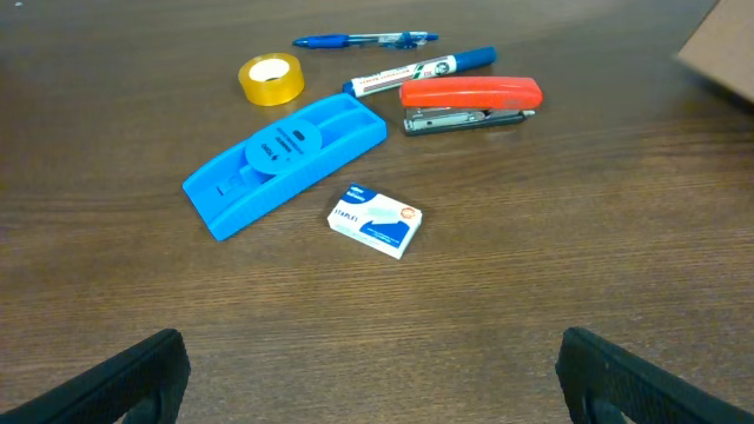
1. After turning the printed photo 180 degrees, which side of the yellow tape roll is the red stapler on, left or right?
left
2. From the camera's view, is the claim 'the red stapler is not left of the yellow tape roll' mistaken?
no
